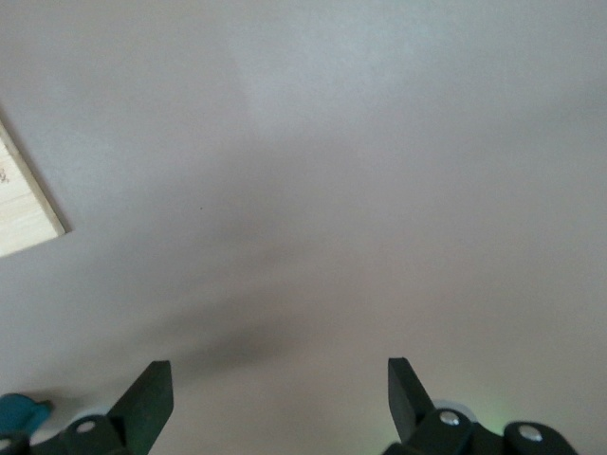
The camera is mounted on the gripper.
What distance separates pixel (349, 268) from the camera?
20.4 inches.

What distance separates pixel (189, 109) from the camera?
17.6 inches.

What distance separates pixel (192, 176) from the camera?
18.6 inches.

What distance separates pixel (259, 148) from the camera?
18.2 inches.

